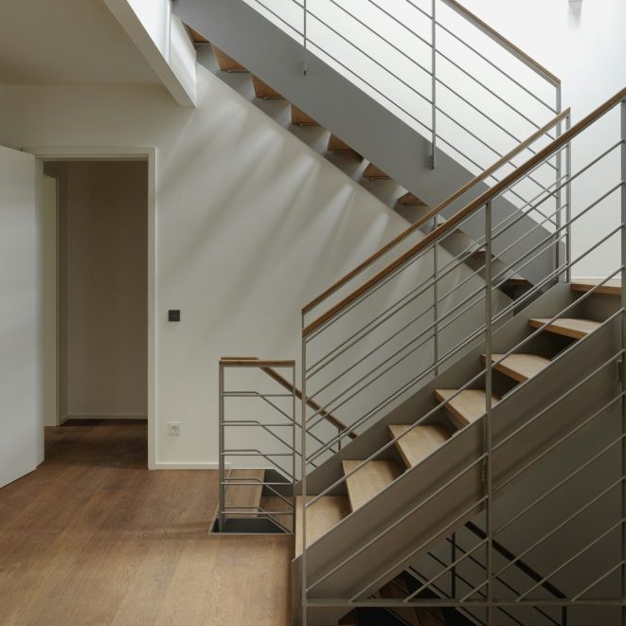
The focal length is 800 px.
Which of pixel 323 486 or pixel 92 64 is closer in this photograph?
pixel 323 486

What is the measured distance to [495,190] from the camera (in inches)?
113

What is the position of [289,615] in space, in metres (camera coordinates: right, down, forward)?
(-0.09, 1.19, 3.21)

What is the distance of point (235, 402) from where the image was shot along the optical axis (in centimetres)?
548

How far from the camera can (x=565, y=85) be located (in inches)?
214

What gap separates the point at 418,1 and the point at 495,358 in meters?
2.98

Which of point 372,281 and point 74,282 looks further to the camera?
point 74,282

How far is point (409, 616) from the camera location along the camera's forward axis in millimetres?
4214

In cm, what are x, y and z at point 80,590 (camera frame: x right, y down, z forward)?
(-98, 117, 343)

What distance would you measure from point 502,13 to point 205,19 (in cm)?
229

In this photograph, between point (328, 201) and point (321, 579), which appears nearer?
point (321, 579)

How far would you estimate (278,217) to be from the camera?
17.6 feet

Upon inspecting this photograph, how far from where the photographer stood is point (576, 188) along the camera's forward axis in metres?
5.42

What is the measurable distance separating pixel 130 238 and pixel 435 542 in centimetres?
514

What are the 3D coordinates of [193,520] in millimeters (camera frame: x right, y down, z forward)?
(-646, 1119, 4371)

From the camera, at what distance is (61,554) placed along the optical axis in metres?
3.86

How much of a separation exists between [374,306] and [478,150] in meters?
1.31

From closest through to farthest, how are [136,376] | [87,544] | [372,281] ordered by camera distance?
[372,281] → [87,544] → [136,376]

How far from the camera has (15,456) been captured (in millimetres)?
5167

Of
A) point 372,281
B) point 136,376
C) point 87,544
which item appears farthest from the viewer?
point 136,376

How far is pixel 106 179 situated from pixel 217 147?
240cm

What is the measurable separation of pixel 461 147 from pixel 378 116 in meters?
1.27

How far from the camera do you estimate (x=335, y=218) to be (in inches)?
211
